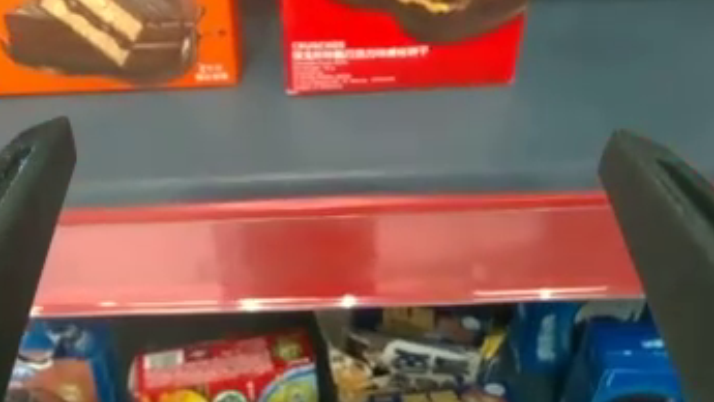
> the depth at point (659, 179)?
(A) 116 mm
(B) 81 mm
(C) 56 mm
(D) 39 mm
A
> Point (655, 268) and point (526, 144): which is further from the camera?
(A) point (655, 268)
(B) point (526, 144)
B
> Find the distance between point (526, 144) and point (655, 268).
(A) 89 mm
(B) 152 mm
B
> How far is point (230, 330) from where the picture was taken?
(A) 267 mm
(B) 121 mm
(C) 586 mm
(D) 1289 mm
C
> distance from camera to point (417, 27)?
(A) 588 mm
(B) 183 mm
(C) 399 mm
(D) 270 mm
D
> Looking at this photo, what's the depth of point (472, 46)?
(A) 279 mm
(B) 70 mm
(C) 139 mm
A
